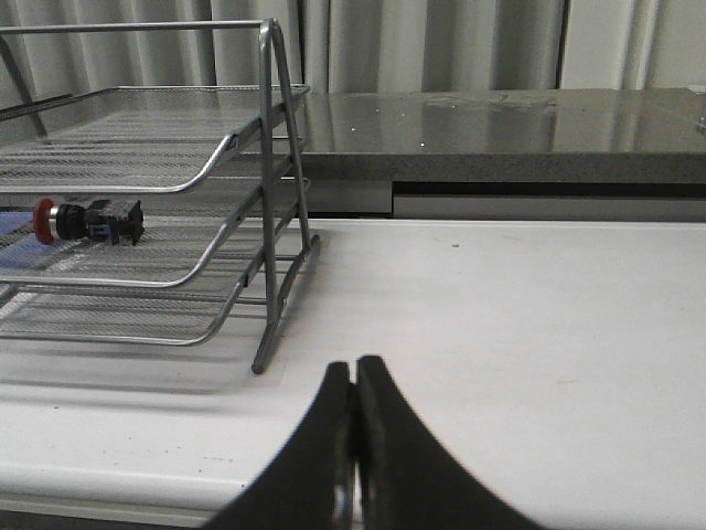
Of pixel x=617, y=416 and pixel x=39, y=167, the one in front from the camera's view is pixel x=617, y=416.
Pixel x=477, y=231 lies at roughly 27.7 inches from the camera.
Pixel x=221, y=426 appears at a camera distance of 15.4 inches.
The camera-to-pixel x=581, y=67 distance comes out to 48.7 inches.
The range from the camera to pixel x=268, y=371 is 17.7 inches.
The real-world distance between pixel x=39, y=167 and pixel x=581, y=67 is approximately 45.2 inches.
